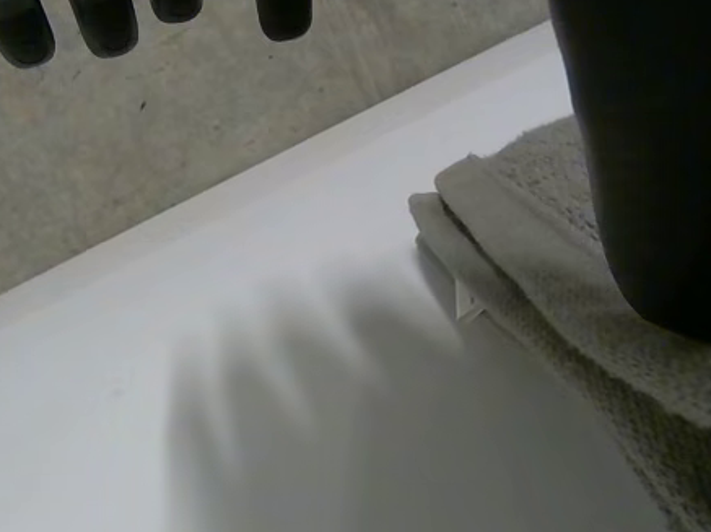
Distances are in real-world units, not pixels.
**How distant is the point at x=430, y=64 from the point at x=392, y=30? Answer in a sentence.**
Going straight from the point at x=392, y=30 to the point at x=430, y=64 covers 5.2 cm.

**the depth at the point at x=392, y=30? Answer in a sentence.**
The point at x=392, y=30 appears at a camera distance of 61.8 cm.

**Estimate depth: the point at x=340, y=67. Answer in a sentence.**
The point at x=340, y=67 is at a depth of 61.6 cm.

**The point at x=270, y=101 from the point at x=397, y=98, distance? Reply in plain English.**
Straight-line distance, the point at x=270, y=101 to the point at x=397, y=98: 12.3 cm.

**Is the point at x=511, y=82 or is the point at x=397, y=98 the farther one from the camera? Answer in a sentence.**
In this photo, of the point at x=511, y=82 and the point at x=397, y=98, the more distant one is the point at x=397, y=98.

